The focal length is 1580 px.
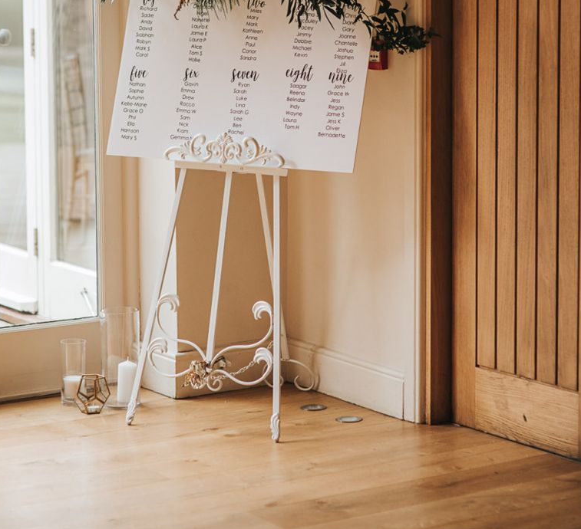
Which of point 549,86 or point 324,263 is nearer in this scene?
point 549,86

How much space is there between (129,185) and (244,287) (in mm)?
587

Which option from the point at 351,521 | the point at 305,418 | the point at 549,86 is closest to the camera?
the point at 351,521

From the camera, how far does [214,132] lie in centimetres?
497

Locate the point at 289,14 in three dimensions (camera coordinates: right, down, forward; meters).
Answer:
(0.00, -0.76, 4.83)

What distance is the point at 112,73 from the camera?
5898 millimetres

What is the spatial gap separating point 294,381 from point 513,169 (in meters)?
1.61

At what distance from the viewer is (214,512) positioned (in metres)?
3.90

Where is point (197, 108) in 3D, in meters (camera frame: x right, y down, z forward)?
(-0.29, -0.49, 4.99)

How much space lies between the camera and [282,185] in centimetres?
603

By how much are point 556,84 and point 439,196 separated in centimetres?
71

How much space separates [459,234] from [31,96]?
5.54ft

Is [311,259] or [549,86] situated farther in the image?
[311,259]

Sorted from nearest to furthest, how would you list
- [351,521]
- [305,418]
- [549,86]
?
[351,521] < [549,86] < [305,418]

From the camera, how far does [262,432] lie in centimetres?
503

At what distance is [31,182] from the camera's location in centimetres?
577

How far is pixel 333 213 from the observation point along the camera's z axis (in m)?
5.68

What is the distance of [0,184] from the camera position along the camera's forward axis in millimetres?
5656

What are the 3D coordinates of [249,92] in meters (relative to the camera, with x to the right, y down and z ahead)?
(-0.13, -0.54, 4.91)

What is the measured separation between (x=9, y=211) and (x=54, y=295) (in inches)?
14.9

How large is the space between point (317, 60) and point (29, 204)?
4.87ft

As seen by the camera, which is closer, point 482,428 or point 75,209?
point 482,428

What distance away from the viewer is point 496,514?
3.86 metres
